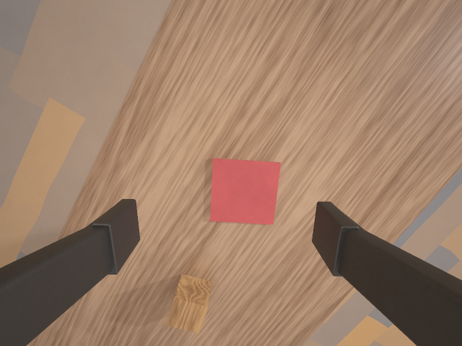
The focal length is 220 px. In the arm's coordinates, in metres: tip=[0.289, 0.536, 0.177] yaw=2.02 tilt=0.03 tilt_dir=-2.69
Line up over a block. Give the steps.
Block: at (190, 303)
Where the gripper would land: (227, 177)
Error right in the picture ~ -0.032 m
Error up in the picture ~ -0.112 m
Picture right, in the arm's axes = (cos(yaw), sin(yaw)) = (cos(2.02), sin(2.02)) = (-0.434, 0.901)
Picture up, in the arm's axes = (-sin(yaw), cos(yaw)) = (-0.901, -0.434)
Move = error right * picture right + error up * picture up = -0.032 * (-0.434, 0.901) + (-0.112) * (-0.901, -0.434) = (0.115, 0.020) m
New position = tip + move = (0.289, 0.536) + (0.115, 0.020) = (0.404, 0.556) m
Length of the move = sqrt(0.115**2 + 0.020**2) = 0.117 m
Lined up before the move (within 0.02 m)? 0.117 >= 0.02, so no
